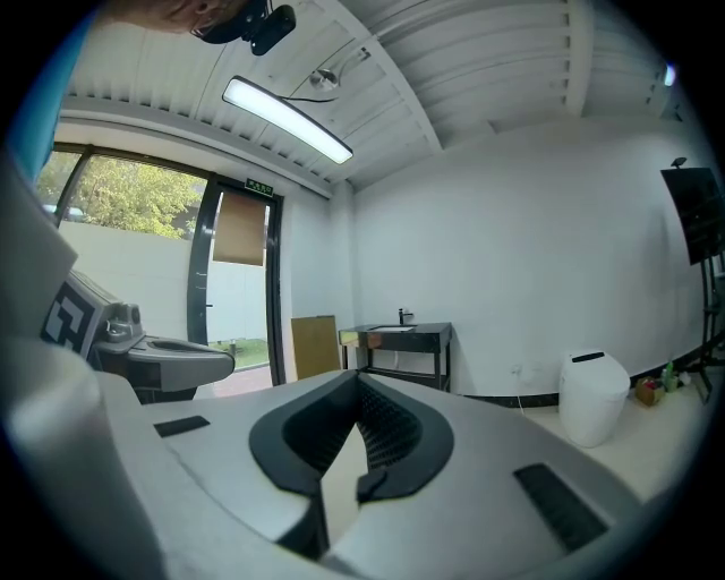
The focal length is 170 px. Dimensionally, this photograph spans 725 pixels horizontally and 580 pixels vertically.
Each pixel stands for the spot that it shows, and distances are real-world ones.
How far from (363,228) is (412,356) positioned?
1.741m

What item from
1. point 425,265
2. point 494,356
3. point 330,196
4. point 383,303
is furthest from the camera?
point 330,196

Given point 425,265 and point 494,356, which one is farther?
point 425,265

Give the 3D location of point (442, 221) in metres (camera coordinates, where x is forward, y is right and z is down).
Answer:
(1.626, 0.862, -0.653)

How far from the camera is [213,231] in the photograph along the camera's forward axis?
4.834 ft

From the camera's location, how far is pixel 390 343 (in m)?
1.370

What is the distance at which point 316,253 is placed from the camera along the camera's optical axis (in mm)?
2188

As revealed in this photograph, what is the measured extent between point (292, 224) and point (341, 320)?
1.340 m

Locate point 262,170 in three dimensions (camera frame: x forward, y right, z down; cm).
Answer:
(163.9, -115.3, -134.3)

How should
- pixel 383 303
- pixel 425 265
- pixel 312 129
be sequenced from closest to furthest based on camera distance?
pixel 312 129, pixel 425 265, pixel 383 303

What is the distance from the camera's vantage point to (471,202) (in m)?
1.430

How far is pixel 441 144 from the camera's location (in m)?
1.603

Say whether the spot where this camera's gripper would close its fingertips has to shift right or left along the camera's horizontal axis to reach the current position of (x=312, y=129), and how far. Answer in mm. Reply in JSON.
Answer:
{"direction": "left", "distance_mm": 385}

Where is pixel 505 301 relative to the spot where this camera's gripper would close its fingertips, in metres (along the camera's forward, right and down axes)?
(1.123, 1.290, 0.105)

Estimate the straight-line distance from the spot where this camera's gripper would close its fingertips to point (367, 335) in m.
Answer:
1.480

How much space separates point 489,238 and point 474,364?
3.901 feet

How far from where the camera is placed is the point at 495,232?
129.8 centimetres

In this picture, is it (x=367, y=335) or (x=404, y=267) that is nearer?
(x=367, y=335)

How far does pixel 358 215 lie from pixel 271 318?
1806mm

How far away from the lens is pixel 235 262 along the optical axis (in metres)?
1.658

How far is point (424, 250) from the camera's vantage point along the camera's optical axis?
1.746m

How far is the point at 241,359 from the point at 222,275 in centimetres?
95.8

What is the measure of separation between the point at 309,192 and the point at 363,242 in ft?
3.526

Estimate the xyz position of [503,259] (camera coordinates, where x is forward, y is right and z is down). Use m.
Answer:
(1.254, 1.283, -0.214)

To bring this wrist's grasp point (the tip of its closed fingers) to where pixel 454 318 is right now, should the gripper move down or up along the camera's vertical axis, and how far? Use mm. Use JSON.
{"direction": "down", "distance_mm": 286}

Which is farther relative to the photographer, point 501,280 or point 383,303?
point 383,303

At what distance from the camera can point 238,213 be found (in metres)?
1.711
